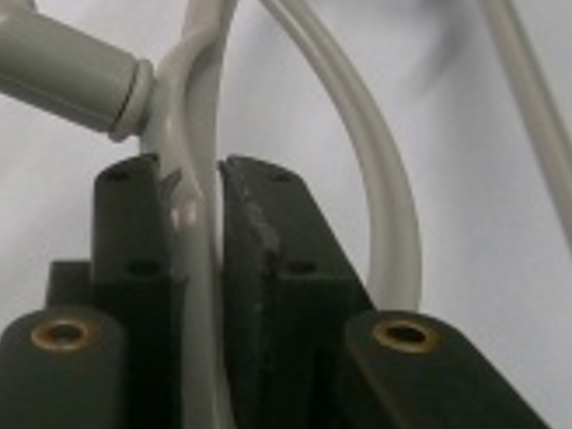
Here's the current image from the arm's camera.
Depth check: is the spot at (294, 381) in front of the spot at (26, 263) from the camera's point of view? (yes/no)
yes
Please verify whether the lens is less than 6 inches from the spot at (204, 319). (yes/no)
yes
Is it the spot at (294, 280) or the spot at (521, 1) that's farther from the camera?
That would be the spot at (521, 1).
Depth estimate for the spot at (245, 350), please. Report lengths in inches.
Depth: 3.5 inches.
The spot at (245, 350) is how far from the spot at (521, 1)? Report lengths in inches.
Roughly 8.9 inches.
